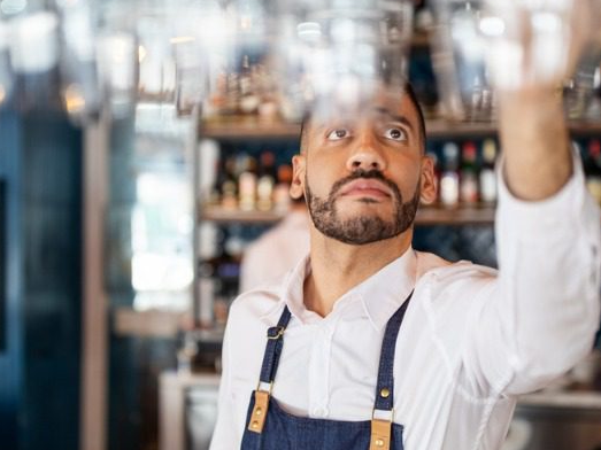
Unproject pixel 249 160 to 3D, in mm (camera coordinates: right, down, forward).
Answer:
(-290, -373, 4928)

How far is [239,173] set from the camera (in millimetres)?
5011

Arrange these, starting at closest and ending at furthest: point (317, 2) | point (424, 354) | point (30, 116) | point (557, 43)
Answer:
point (557, 43) < point (317, 2) < point (424, 354) < point (30, 116)

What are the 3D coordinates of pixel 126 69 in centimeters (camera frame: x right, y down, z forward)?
(-26, -23, 127)

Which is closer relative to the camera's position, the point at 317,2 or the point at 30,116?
the point at 317,2

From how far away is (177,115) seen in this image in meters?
1.26

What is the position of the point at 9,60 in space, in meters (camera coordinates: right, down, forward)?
(-0.44, -0.25, 1.31)

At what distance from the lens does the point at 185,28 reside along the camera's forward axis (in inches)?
50.0

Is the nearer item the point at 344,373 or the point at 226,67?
the point at 226,67

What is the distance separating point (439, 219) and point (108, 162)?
7.21 ft

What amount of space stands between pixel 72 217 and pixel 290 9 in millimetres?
4349

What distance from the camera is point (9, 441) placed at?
469 centimetres

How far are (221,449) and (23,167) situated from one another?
3435 mm

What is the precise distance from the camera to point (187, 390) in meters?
4.20

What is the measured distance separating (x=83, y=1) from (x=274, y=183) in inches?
143

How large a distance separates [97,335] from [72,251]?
544 mm

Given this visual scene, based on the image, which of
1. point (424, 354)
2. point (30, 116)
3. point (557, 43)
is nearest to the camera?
point (557, 43)

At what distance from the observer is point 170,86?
1.23 m

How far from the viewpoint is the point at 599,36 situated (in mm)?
863

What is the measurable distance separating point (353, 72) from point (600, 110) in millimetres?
3468

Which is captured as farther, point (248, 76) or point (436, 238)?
point (436, 238)

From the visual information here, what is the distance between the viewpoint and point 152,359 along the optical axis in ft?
17.9

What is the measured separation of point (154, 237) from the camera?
546 cm
